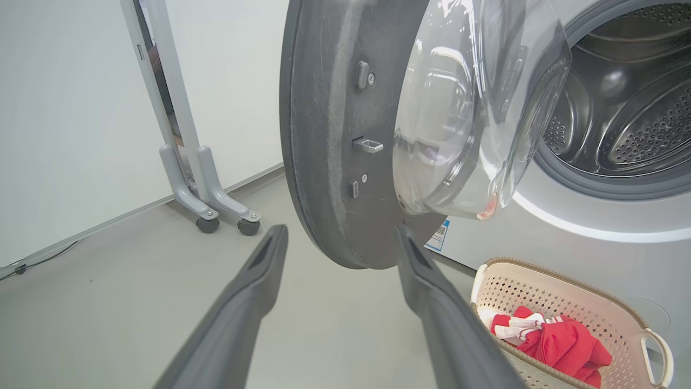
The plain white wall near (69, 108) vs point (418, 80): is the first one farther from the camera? yes
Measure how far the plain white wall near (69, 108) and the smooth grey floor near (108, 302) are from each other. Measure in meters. 0.465 m
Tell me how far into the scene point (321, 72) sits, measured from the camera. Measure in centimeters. 14.8 cm
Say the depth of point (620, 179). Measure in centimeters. 42.6 cm
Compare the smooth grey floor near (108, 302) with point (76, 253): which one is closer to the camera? the smooth grey floor near (108, 302)
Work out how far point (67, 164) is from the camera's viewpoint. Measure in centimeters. 62.7 cm
